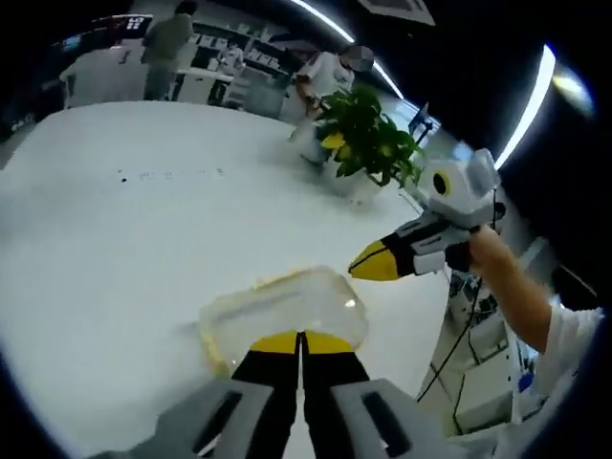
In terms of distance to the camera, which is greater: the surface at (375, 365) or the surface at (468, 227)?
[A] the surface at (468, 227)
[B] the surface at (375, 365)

[B]

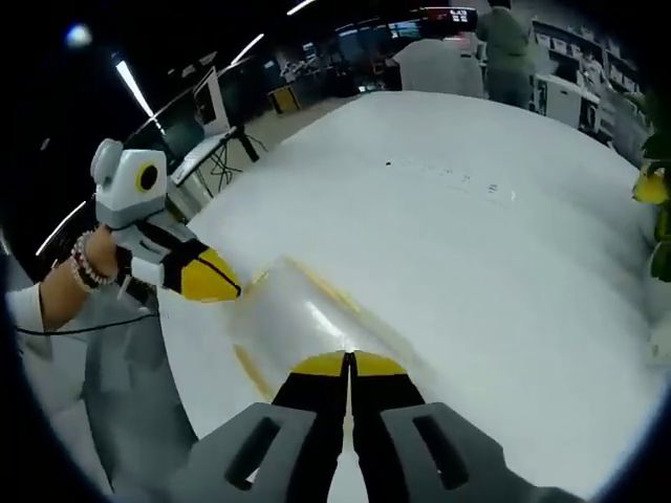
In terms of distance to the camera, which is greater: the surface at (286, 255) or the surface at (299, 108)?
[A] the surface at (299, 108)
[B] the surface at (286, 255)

[A]

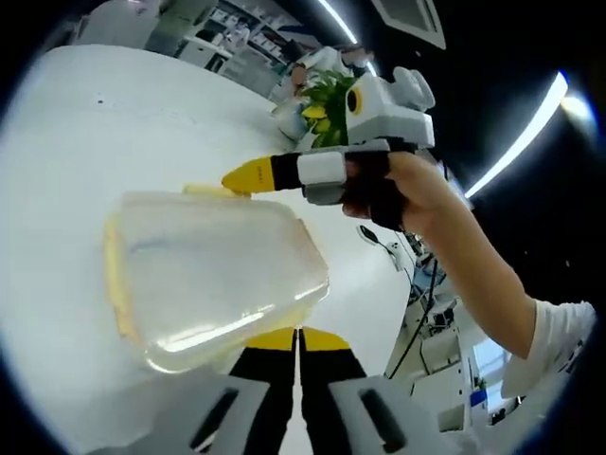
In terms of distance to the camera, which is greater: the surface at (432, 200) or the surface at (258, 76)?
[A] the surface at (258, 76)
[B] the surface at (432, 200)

[A]

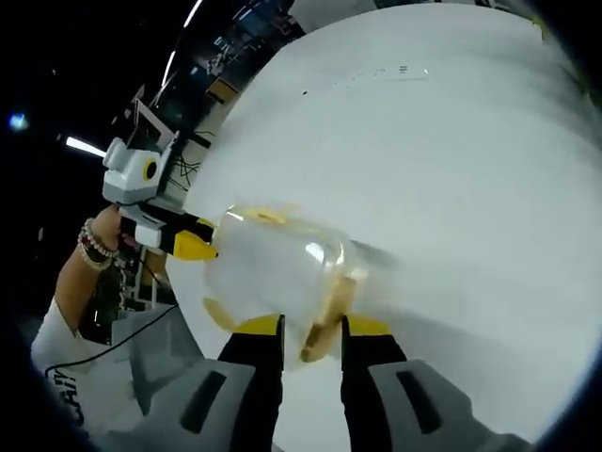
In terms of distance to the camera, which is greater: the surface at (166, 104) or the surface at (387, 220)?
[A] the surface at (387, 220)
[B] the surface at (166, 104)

[B]

